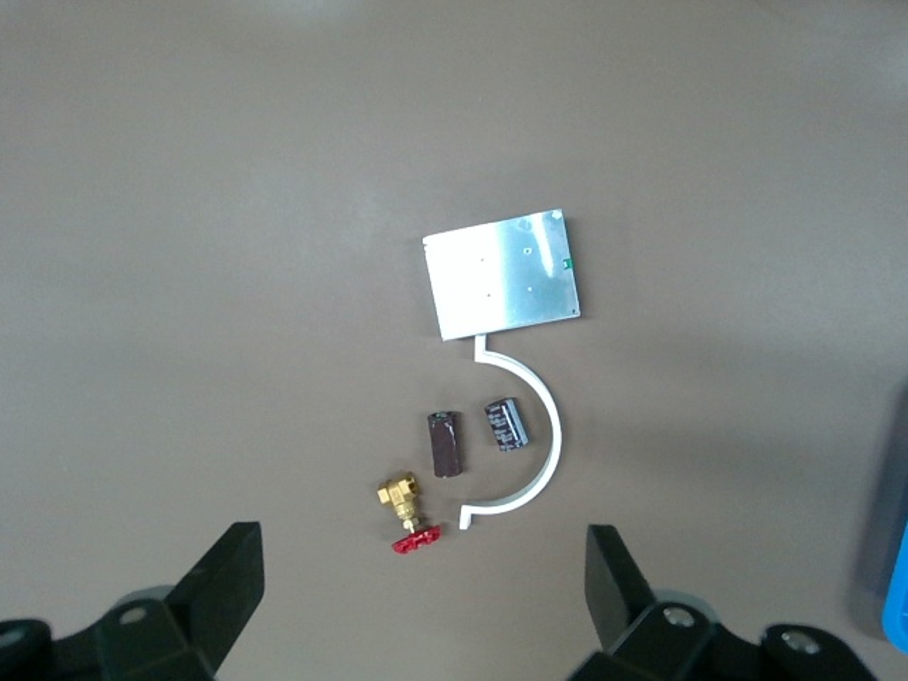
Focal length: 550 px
Robot, how far forward along the gripper's axis is the small dark capacitor @ 446,457 from your fingertips in cm? Digits only.
38.6
What lateral and vertical jog brings the TCP onto the line toward the curved white bracket @ 500,361 in cm?
right 4.9 / up 1.6
How much approach distance remains between the fingertips and the curved white bracket @ 500,361 in cm? Digits only.
36.8
